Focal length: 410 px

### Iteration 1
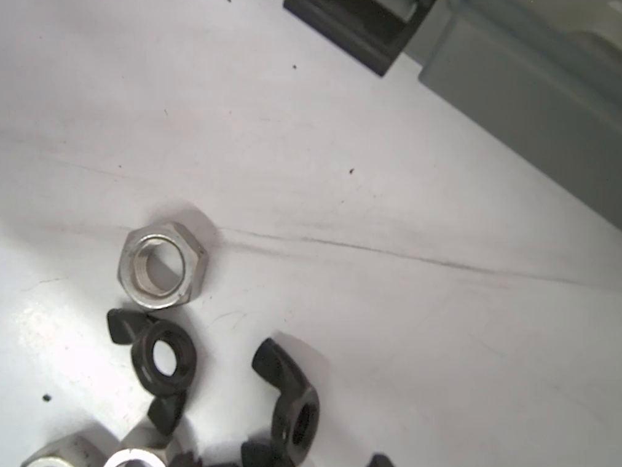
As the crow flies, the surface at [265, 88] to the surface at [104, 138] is 5.5 centimeters.
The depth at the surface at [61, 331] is 12.9 centimeters.
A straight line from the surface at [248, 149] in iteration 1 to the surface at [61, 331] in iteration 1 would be 8.3 centimeters long.
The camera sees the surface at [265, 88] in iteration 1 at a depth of 13.2 centimeters.

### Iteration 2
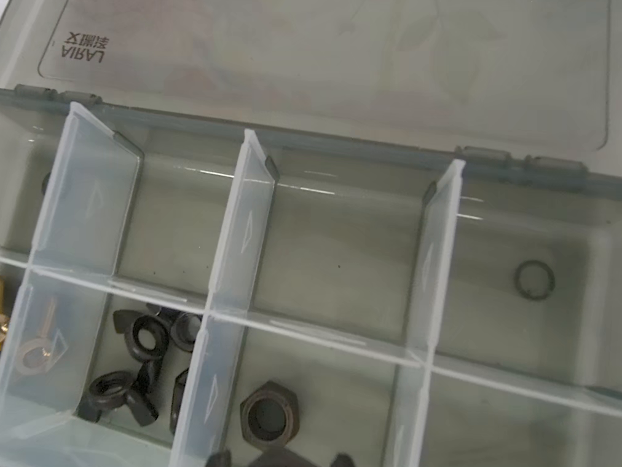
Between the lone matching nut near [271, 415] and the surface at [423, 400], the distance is 7.6 centimeters.

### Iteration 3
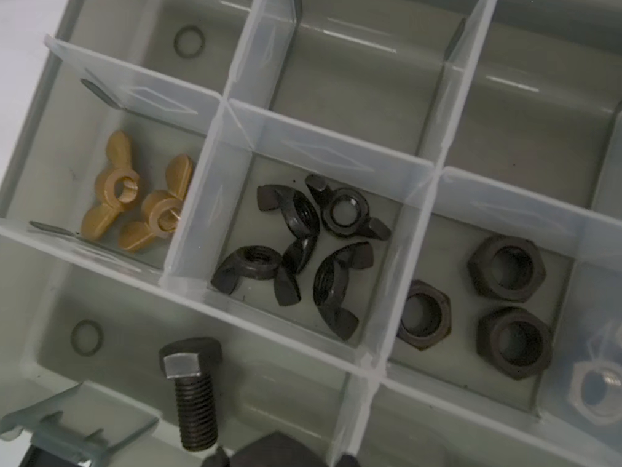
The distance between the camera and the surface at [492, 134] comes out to 18.8 centimeters.
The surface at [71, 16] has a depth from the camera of 15.4 centimeters.
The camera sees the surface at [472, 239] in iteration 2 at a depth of 18.8 centimeters.
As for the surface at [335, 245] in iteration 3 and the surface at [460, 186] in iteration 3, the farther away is the surface at [335, 245] in iteration 3.

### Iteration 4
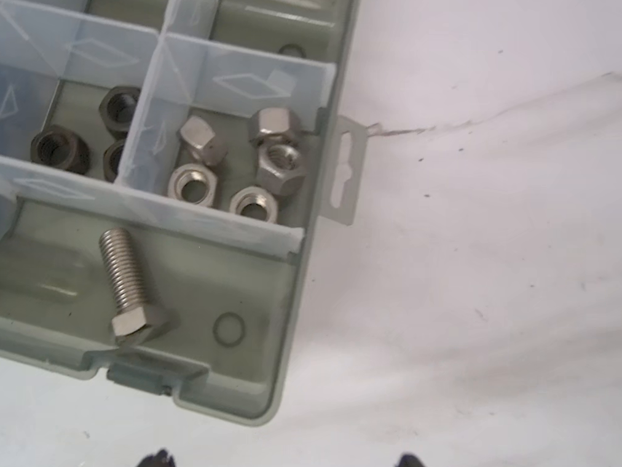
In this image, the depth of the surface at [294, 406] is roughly 19.4 centimeters.
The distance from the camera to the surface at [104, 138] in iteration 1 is 13.1 centimeters.
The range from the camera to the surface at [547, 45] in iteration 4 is 24.7 centimeters.
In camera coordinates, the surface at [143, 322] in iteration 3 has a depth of 18.4 centimeters.
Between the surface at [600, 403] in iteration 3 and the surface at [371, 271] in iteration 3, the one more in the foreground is the surface at [600, 403] in iteration 3.
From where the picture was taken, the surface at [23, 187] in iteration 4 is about 17.9 centimeters away.
